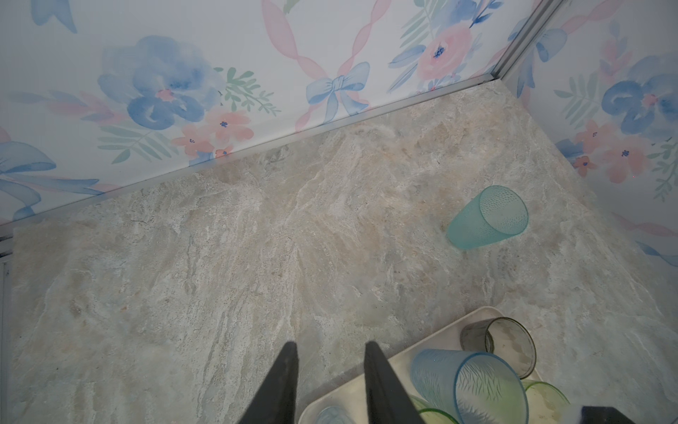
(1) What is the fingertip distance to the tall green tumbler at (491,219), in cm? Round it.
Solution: about 36 centimeters
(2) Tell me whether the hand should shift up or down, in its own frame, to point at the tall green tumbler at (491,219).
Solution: down
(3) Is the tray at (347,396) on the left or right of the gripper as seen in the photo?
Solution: right
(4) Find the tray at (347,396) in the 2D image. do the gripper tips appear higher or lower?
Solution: higher
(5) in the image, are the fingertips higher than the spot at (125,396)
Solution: yes
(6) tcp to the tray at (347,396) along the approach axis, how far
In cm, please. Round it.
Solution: about 14 centimeters
